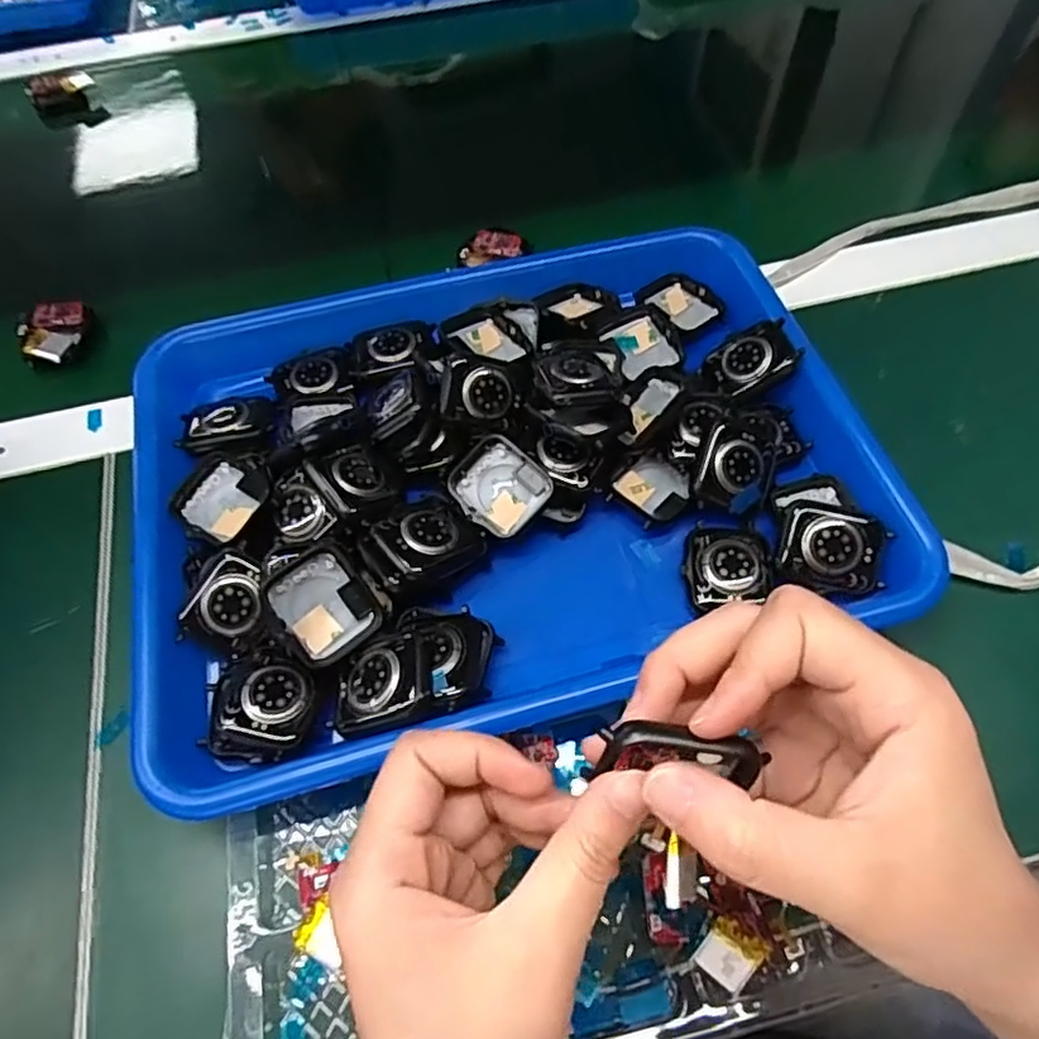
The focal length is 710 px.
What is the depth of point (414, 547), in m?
0.29
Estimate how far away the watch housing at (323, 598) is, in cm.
28.2
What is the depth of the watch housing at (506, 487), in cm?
31.8
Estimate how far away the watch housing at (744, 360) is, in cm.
35.6
